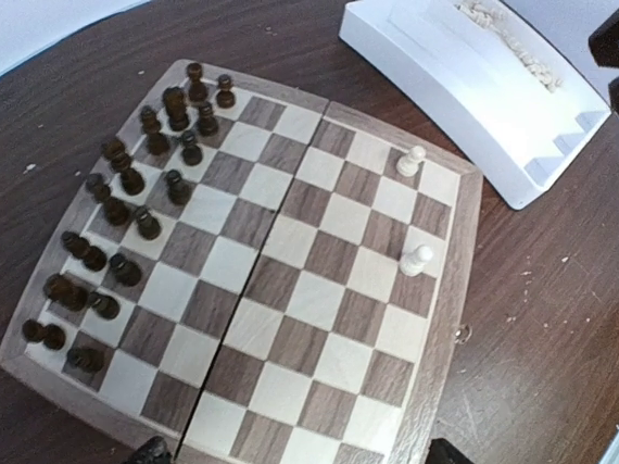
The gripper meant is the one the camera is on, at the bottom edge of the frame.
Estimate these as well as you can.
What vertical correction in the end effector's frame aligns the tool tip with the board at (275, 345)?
The TCP, moving up or down in gripper coordinates to center on the board at (275, 345), needs to go 4.1 cm down.
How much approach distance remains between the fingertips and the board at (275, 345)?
Approx. 11.5 cm.
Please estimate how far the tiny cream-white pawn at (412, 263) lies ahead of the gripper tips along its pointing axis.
The tiny cream-white pawn at (412, 263) is 15.0 cm ahead.
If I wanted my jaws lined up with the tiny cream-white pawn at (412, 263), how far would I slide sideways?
7.3 cm to the right, more or less.
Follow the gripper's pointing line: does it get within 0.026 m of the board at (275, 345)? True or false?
false
